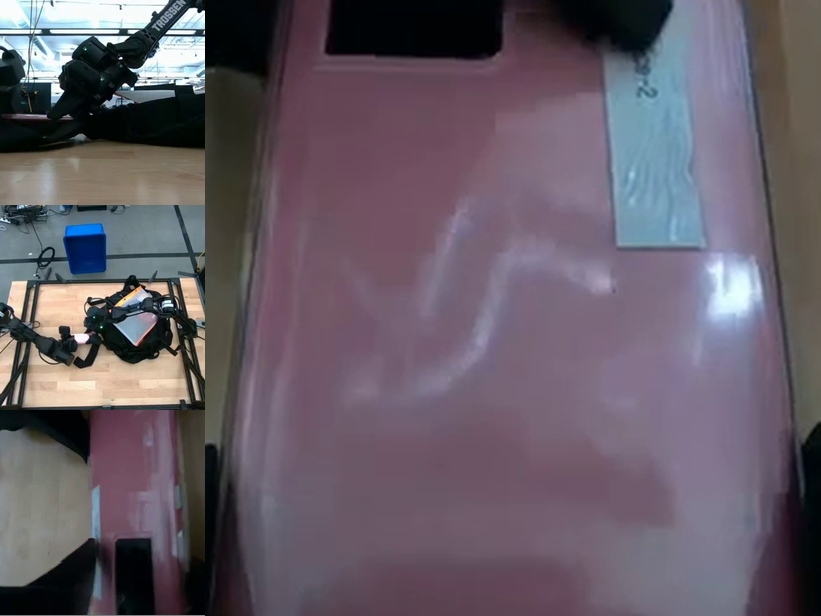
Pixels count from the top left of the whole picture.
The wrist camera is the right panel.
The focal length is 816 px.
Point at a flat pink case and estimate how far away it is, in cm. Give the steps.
Position in the image: (503, 394)
Edges: (245, 342), (784, 342)
Span in the image = 784 - 245 = 539 px
Actual span: about 7.1 cm
Distance from the camera = focal length * actual span / span in the image = 816 * 7.1 / 539 = 10.7 cm
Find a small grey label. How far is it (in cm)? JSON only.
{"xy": [656, 156], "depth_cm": 11.6}
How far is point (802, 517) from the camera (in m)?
0.098
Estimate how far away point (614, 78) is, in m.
0.121
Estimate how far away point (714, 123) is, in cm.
11.8
